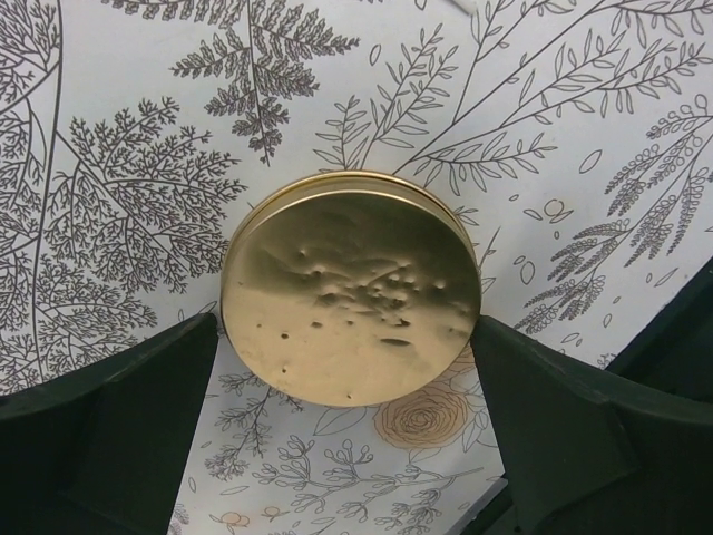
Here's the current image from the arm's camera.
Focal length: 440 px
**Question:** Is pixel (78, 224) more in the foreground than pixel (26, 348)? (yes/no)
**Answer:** yes

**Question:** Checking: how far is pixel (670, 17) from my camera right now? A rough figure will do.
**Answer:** about 0.11 metres

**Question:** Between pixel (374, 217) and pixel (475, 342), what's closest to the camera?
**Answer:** pixel (374, 217)

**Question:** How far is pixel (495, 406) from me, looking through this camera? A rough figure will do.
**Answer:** about 0.13 metres

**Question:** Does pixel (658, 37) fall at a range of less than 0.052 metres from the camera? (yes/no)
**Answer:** no

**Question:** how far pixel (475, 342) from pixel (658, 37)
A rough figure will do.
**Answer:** about 0.10 metres

